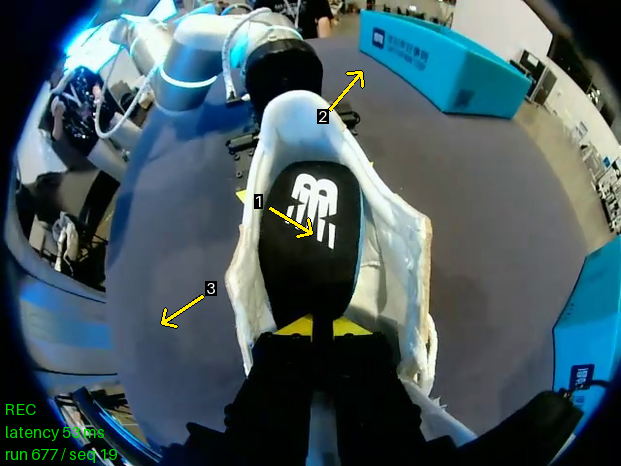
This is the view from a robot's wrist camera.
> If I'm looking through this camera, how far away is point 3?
16.4 cm
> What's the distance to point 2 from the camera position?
32.5 cm
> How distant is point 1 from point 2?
42.3 cm
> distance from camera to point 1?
10.8 cm
